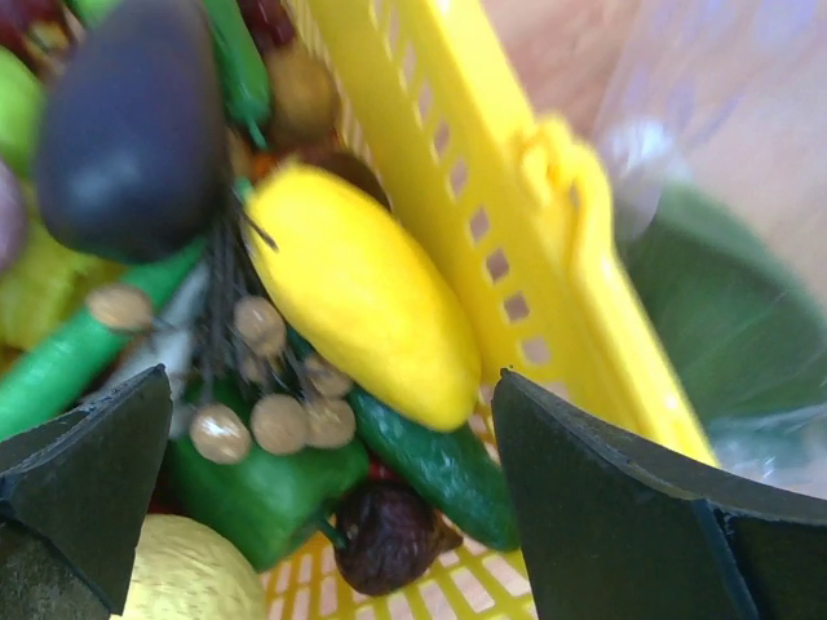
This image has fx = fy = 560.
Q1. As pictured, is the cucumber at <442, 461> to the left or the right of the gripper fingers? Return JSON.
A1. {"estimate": "right"}

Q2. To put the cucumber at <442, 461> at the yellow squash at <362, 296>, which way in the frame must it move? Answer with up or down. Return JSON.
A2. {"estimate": "up"}

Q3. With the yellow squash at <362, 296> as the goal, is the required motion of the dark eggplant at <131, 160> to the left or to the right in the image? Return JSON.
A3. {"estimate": "right"}

